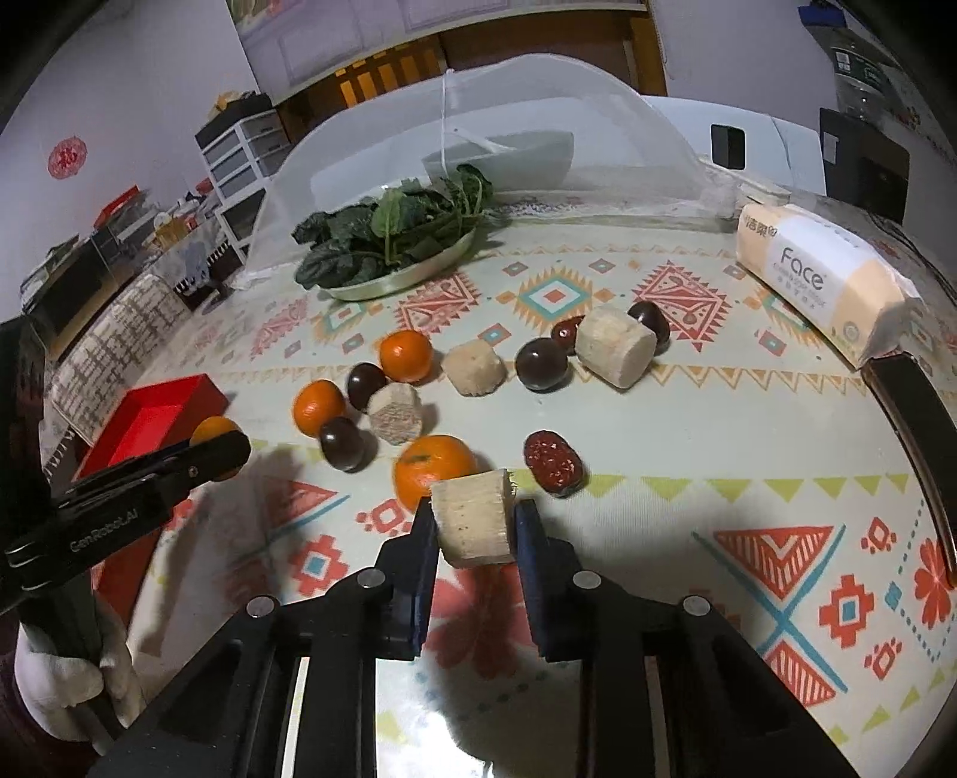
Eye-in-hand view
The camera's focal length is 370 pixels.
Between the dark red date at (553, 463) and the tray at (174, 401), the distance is 37.6 cm.
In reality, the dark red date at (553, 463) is 1.9 cm wide.
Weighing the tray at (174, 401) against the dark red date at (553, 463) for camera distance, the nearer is the dark red date.
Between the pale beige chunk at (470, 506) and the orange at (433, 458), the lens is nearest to the pale beige chunk.
